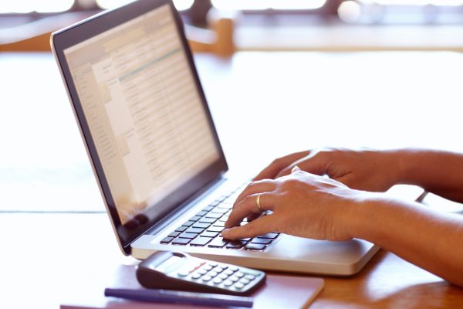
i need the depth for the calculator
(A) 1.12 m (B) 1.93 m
A
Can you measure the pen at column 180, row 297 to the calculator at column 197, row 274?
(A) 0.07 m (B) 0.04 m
B
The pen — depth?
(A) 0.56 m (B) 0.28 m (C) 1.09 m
C
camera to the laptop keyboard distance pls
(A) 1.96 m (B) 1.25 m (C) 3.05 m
B
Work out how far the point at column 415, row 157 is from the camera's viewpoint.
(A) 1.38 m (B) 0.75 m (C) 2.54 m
A
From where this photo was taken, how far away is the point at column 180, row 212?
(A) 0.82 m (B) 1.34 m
B
